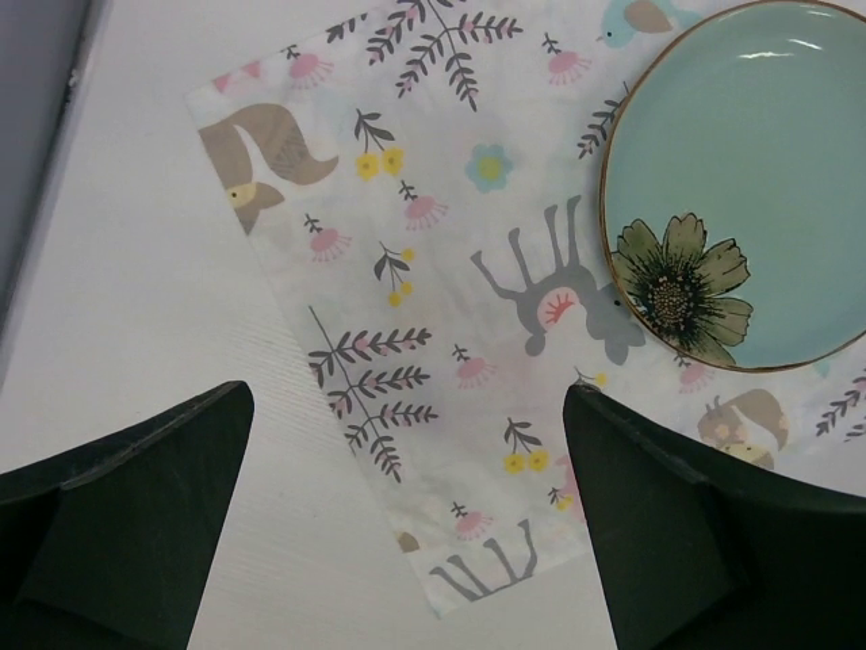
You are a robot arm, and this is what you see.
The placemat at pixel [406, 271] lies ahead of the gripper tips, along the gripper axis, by 0.139 m.
